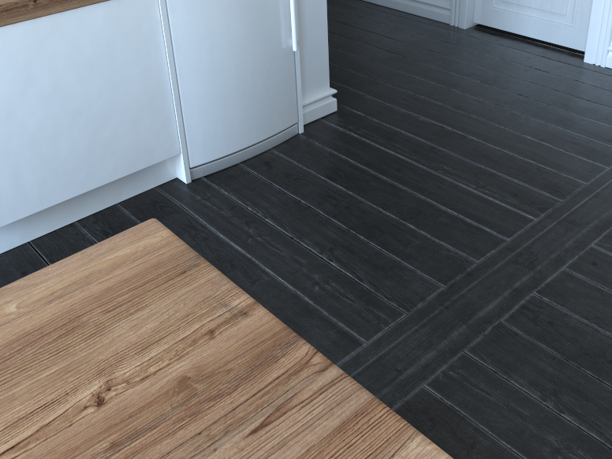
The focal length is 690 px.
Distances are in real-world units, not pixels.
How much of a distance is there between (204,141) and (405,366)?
4.18 ft

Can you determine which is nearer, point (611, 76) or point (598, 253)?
point (598, 253)

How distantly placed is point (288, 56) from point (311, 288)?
1.10m

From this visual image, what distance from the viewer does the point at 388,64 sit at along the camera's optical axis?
376cm

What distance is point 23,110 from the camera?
88.4 inches

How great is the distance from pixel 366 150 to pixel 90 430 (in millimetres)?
2174

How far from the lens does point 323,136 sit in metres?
3.10

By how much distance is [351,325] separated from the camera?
6.96 feet

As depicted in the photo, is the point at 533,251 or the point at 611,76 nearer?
the point at 533,251

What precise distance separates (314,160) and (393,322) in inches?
39.9

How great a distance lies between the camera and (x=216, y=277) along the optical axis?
3.93ft

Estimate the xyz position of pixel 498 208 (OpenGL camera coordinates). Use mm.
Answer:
(713, 77, -2572)

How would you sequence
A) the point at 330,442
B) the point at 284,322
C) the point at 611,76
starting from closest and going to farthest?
the point at 330,442 → the point at 284,322 → the point at 611,76

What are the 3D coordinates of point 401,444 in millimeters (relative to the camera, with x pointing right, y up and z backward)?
(119, -266, -915)

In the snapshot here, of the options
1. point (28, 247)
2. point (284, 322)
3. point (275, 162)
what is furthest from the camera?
point (275, 162)

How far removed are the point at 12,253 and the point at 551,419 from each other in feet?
5.99

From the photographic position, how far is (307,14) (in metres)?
2.95

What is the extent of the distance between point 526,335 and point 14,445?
1496 millimetres

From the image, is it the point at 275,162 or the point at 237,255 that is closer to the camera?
the point at 237,255

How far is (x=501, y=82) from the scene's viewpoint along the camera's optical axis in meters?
3.49

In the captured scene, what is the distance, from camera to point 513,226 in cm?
248

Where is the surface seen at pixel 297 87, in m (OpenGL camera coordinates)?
(-0.04, 0.62, -3.00)

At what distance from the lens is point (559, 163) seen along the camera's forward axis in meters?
2.81
